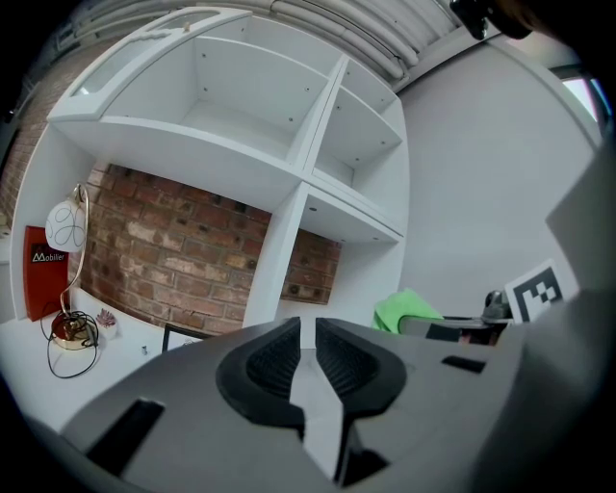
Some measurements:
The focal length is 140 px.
The z-distance from the camera to the point at column 438, row 190 is 487 mm.
The camera is separated from the point at column 376, row 166 by 457 mm.
Comparing how far the point at column 286, row 324 and the point at column 416, row 262 are from the camera, the nearer is the point at column 286, row 324.
The point at column 278, row 229 has a depth from the camera of 261 mm.
Measured in 3D, the distance from the point at column 416, row 262 to the point at column 278, row 229 is 589 mm.
Of the point at column 408, row 262 and the point at column 296, row 376, the one sitting further away is the point at column 408, row 262.
The 3D distance between the point at column 438, row 190 and the point at column 376, row 166 comes to 326 mm.
